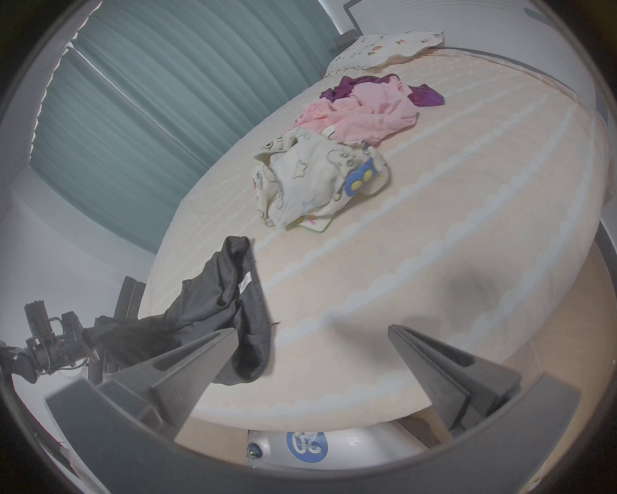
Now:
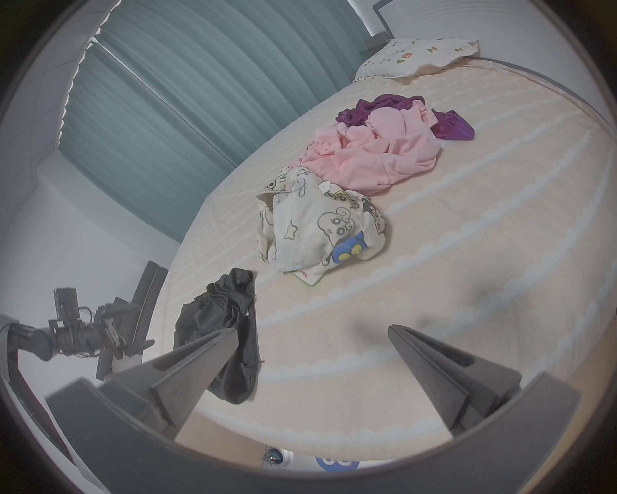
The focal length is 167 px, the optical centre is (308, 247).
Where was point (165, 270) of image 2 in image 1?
[143, 284]
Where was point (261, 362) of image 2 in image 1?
[276, 324]
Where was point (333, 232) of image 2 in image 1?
[343, 164]
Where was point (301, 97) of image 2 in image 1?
[273, 96]
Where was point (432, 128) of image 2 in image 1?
[409, 96]
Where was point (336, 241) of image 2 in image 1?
[347, 172]
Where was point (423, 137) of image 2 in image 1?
[403, 101]
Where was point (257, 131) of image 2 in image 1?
[231, 130]
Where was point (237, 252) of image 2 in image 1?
[227, 231]
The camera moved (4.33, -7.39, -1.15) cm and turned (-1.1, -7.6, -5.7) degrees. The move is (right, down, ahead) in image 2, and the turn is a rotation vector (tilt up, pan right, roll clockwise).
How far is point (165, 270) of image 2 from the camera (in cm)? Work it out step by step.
Same point in image 1: (143, 284)
Lens distortion: too large to triangulate
Estimated depth ≈ 185.5 cm
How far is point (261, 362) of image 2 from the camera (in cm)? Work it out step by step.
Same point in image 1: (276, 324)
Lens distortion: too large to triangulate
Estimated depth ≈ 19.8 cm
